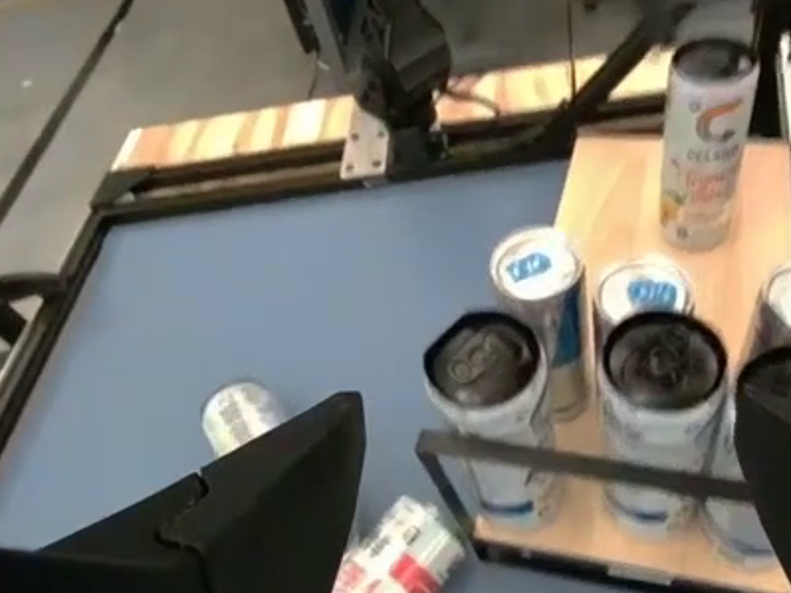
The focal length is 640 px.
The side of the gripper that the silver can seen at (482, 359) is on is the left.
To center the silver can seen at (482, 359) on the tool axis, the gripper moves 1 centimeter left and 7 centimeters down.
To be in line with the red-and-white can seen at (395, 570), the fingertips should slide 7 centimeters left.
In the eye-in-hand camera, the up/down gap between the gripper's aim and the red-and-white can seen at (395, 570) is 23 centimeters down.
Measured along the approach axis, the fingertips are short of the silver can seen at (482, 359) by 17 centimeters.
